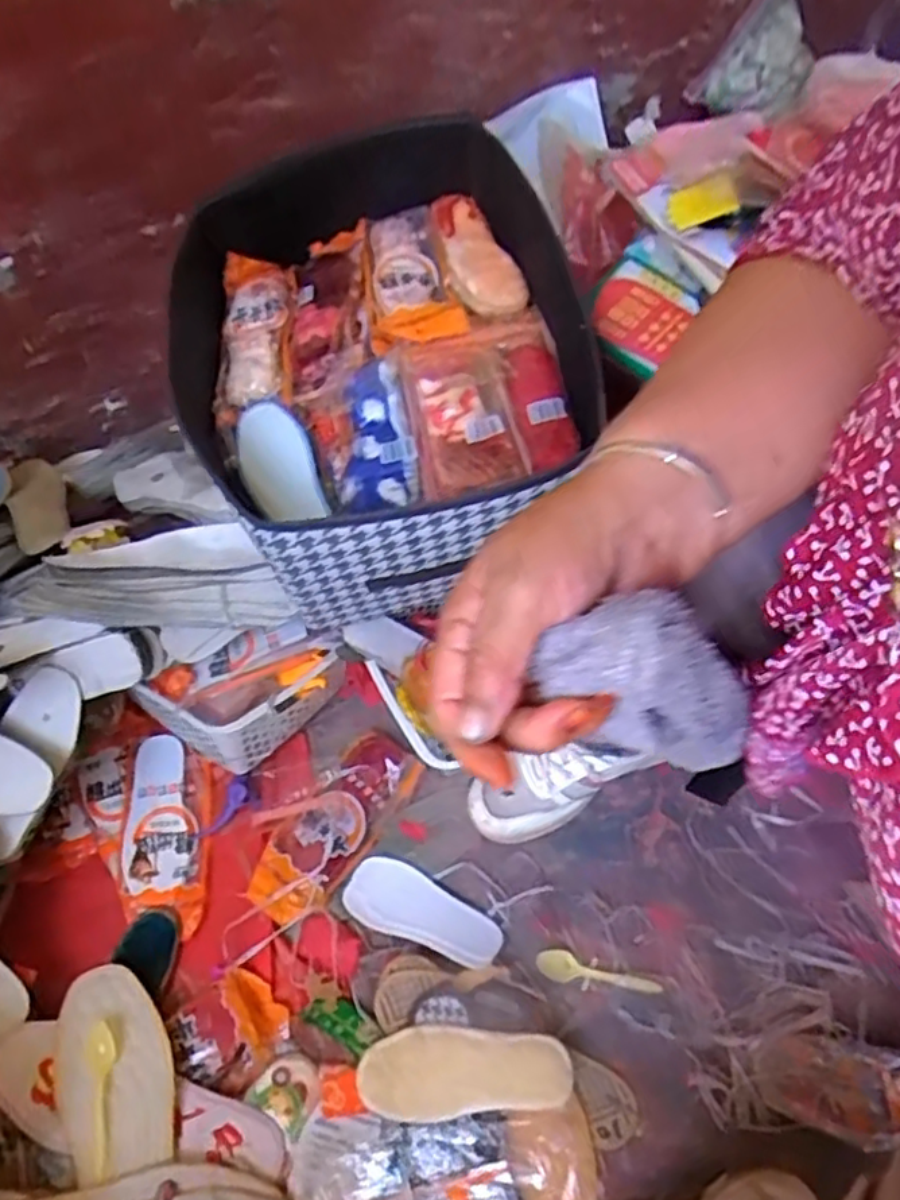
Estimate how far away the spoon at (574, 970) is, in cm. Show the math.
Edge pixels: (537, 953), (659, 994)
Physical span parallel to the image plane ≈ 11.2 cm
Apparent span = √((659 − 537)² + (994 − 953)²) = 129 px
Focal length ≈ 790 px
Depth = focal length × physical span ÷ apparent span = 790 × 11.2 ÷ 129 = 68.6 cm
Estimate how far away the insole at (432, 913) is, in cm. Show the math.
Edge pixels: (350, 876), (500, 951)
Physical span parallel to the image plane ≈ 15.1 cm
Apparent span = √((500 − 350)² + (951 − 876)²) = 168 px
Depth = focal length × physical span ÷ apparent span = 790 × 15.1 ÷ 168 = 71.0 cm
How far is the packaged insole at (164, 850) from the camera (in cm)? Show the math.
Edge pixels: (193, 753), (182, 941)
Physical span parallel to the image plane ≈ 18.5 cm
Apparent span = √((193 − 182)² + (941 − 753)²) = 188 px
Depth = focal length × physical span ÷ apparent span = 790 × 18.5 ÷ 188 = 77.7 cm
